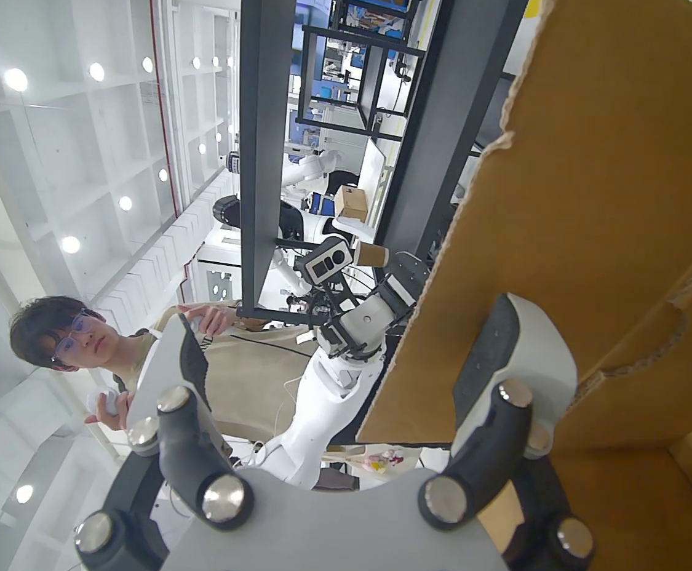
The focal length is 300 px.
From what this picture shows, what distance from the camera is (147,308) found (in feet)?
13.06

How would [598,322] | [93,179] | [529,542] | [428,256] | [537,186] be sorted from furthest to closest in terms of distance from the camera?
1. [93,179]
2. [428,256]
3. [598,322]
4. [537,186]
5. [529,542]

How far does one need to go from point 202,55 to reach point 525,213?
5.88 m

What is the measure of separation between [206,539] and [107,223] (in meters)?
5.02

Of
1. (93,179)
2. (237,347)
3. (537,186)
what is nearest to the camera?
(537,186)

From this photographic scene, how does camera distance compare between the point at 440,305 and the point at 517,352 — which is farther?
the point at 440,305

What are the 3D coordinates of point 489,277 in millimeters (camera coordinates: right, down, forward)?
(50, -2, 104)

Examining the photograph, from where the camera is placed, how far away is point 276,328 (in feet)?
2.84

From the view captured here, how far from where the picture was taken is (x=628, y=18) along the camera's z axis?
0.06 meters

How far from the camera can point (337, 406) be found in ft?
1.50

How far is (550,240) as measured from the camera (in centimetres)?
9.5

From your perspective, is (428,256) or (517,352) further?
(428,256)

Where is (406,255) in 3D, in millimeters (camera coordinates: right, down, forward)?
(61, -30, 308)

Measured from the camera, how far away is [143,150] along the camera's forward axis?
413.3 cm

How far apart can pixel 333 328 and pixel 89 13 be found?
475.7 centimetres

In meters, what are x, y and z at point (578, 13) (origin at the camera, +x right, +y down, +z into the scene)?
(0.056, -0.065, 0.062)

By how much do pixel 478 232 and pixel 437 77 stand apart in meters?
0.69

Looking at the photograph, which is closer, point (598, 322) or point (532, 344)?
point (532, 344)

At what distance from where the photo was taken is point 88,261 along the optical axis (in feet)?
11.98

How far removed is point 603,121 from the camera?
74 mm

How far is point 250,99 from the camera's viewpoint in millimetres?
414

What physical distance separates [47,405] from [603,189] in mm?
4218

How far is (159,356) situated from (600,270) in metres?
0.15
